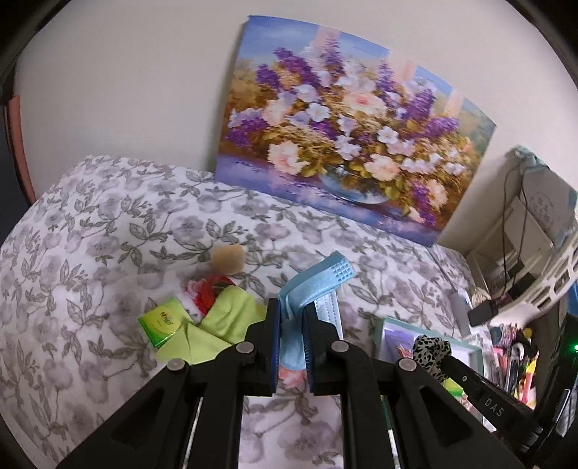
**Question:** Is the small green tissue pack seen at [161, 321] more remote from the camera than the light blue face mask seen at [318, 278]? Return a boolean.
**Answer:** true

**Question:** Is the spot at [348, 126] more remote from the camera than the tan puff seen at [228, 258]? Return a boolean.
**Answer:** true

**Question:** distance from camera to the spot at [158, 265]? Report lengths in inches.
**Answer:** 12.0

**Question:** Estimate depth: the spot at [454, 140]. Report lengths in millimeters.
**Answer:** 341

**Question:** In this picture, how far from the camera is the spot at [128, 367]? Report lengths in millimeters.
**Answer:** 196

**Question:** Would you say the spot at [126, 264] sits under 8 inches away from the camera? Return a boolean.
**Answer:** false

